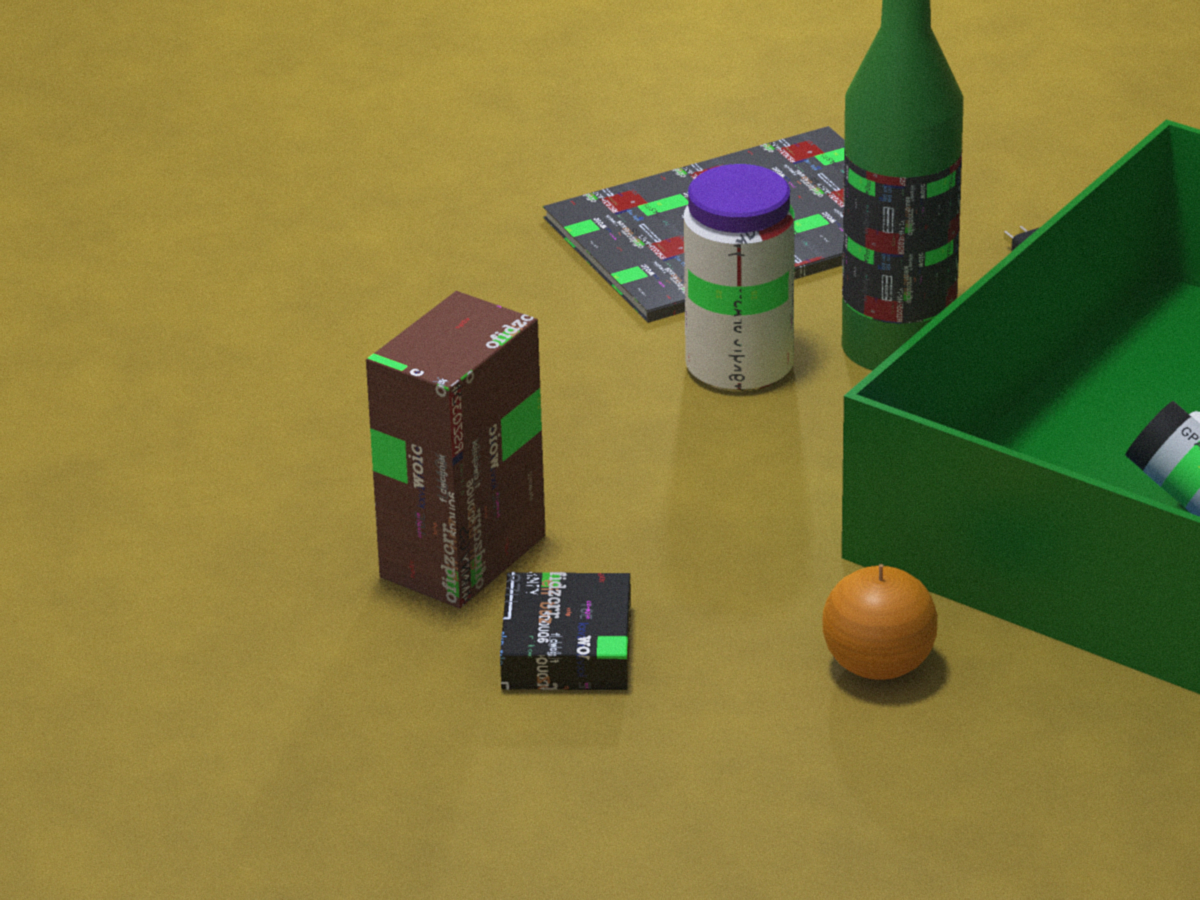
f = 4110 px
<question>What's the camera depth reading for the box at (x=457, y=447) (m)? Round it. Use a full sentence.</question>
<answer>The distance between the lens and the box at (x=457, y=447) is 2.4 m.</answer>
<question>How long would a straight line from the jar at (x=739, y=277) to the box at (x=457, y=447) be (m)? Round it. Use a full sentence.</question>
<answer>The straight-line distance between the jar at (x=739, y=277) and the box at (x=457, y=447) is 0.3 m.</answer>
<question>Roughly how far is the surface at (x=1134, y=278) from the surface at (x=333, y=662) in the actual scene (m)? Round it. Use a full sentence.</question>
<answer>The segment joining the surface at (x=1134, y=278) and the surface at (x=333, y=662) has a length of 0.6 m.</answer>
<question>How far is the jar at (x=739, y=277) from where the picture was taken (m)? Round it. Use a full sentence.</question>
<answer>As far as I can tell, the jar at (x=739, y=277) is 2.6 m from the camera.</answer>
<question>Depth to the surface at (x=194, y=346), please. Answer in m. Round it. Use a full sentence.</question>
<answer>Relative to the camera, the surface at (x=194, y=346) sits at a depth of 2.7 m.</answer>
<question>Given the surface at (x=1135, y=548) and the surface at (x=72, y=249), return the one closer to the camera. Use a full sentence.</question>
<answer>When the surface at (x=1135, y=548) and the surface at (x=72, y=249) are compared by distance to the camera, the closer is the surface at (x=1135, y=548).</answer>
<question>Give me the range from the camera to the surface at (x=1076, y=78). Answer in m. Round it. Use a full sentence.</question>
<answer>From the viewpoint of this photo, the surface at (x=1076, y=78) is 3.0 m away.</answer>
